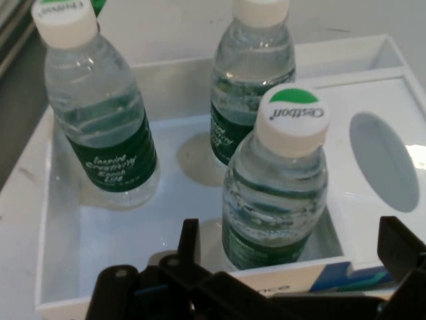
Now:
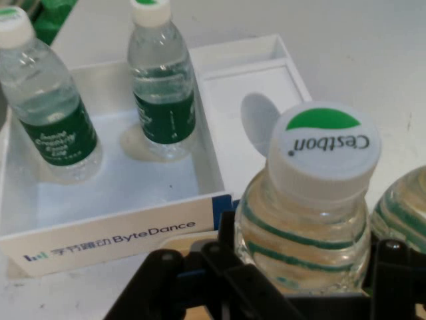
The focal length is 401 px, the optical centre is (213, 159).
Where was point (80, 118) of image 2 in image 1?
[143, 136]
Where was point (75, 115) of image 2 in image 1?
[139, 133]
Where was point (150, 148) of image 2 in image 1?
[217, 169]
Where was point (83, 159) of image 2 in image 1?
[140, 184]
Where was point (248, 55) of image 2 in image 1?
[346, 58]
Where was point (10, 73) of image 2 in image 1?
[64, 82]
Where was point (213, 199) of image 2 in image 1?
[327, 265]
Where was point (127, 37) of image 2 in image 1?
[181, 23]
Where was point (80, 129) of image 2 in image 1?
[142, 150]
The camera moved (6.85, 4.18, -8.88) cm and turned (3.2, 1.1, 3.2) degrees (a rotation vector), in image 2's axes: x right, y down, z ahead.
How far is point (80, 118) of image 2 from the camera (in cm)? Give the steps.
In image 1: (143, 136)
Lens distortion: small
With the camera's turn undone = (143, 136) rotated by (-3.2, -1.1, -3.2) degrees = (135, 163)
Shift in x = 135 - 80 = 55 px
Pixels from centre = 135 - 213 = -78 px
Depth = (focal length · move right - pixels from centre · move ahead) / shift = (401 · 6.85 - (-78) · (-8.88)) / 55 = (2746.85 - 692.64) / 55 = 2054.21 / 55 = 37.3 cm
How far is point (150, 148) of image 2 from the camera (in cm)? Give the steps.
In image 1: (217, 169)
Lens distortion: small
With the camera's turn undone = (217, 169) rotated by (-3.2, -1.1, -3.2) degrees = (210, 191)
Shift in x = 210 - 150 = 60 px
Pixels from centre = 210 - 213 = -3 px
Depth = (focal length · move right - pixels from centre · move ahead) / shift = (401 · 6.85 - (-3) · (-8.88)) / 60 = (2746.85 - 26.64) / 60 = 2720.21 / 60 = 45.3 cm
